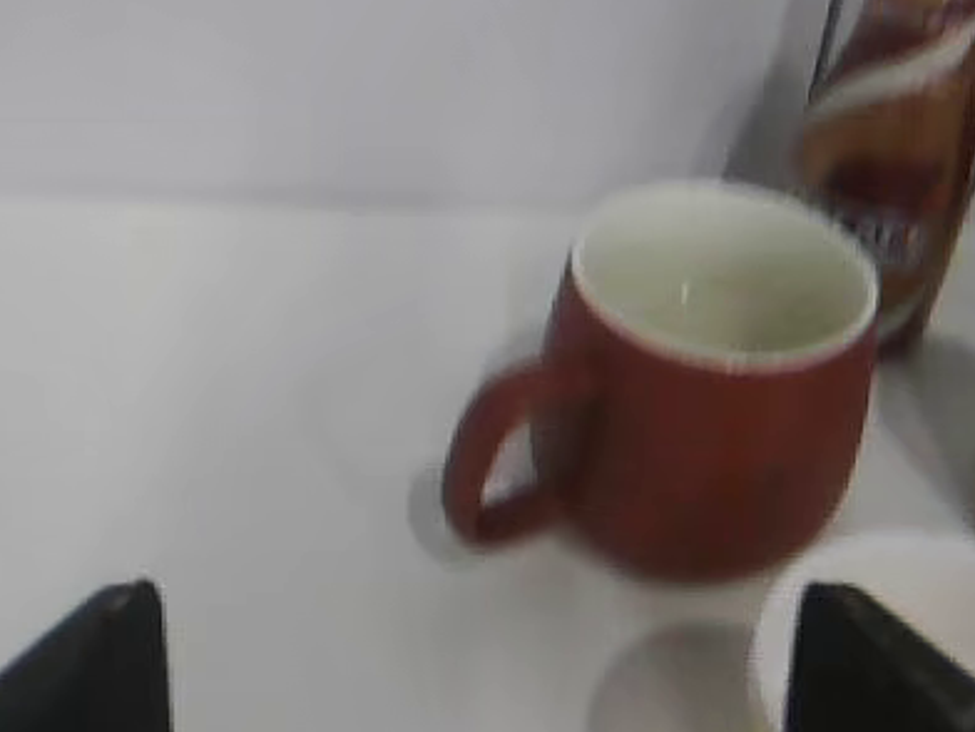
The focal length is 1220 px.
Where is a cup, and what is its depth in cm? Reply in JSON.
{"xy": [690, 402], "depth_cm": 29.0}
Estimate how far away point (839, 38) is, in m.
0.436
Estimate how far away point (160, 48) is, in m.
0.443
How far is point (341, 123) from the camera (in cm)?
46.2
